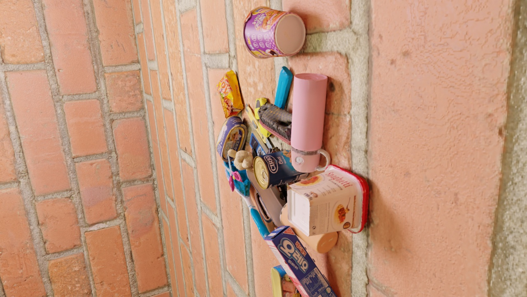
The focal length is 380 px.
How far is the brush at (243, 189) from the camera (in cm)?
116.4
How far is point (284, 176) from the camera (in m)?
0.91
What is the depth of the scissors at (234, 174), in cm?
113.5
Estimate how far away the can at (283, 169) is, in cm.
85.8
